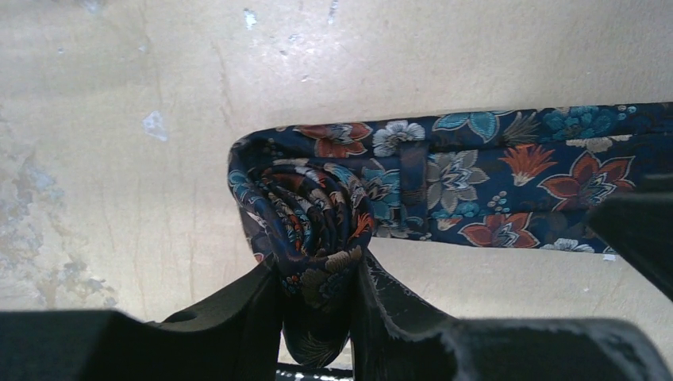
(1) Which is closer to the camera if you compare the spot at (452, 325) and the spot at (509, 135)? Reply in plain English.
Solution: That would be the spot at (452, 325).
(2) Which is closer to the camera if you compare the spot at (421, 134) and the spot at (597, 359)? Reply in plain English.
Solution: That would be the spot at (597, 359).
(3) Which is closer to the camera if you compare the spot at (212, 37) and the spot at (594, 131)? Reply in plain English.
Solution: That would be the spot at (594, 131).
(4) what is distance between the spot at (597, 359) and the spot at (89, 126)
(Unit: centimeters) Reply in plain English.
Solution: Best guess: 25.6 centimeters.
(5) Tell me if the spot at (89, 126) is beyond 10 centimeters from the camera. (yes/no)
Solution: yes
